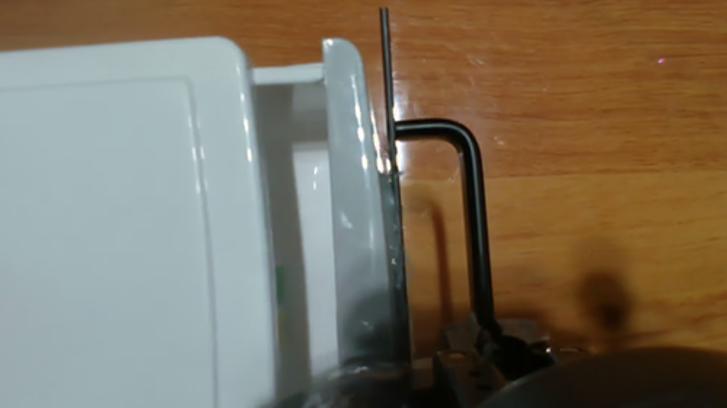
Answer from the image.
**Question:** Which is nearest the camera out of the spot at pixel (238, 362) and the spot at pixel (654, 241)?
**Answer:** The spot at pixel (238, 362)

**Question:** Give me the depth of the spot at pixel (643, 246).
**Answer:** 0.367 m

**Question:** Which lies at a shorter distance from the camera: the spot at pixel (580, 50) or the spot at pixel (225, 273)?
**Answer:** The spot at pixel (225, 273)

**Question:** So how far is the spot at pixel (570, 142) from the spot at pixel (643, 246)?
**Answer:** 0.071 m

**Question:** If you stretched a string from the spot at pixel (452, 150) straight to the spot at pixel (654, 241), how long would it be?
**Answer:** 0.123 m

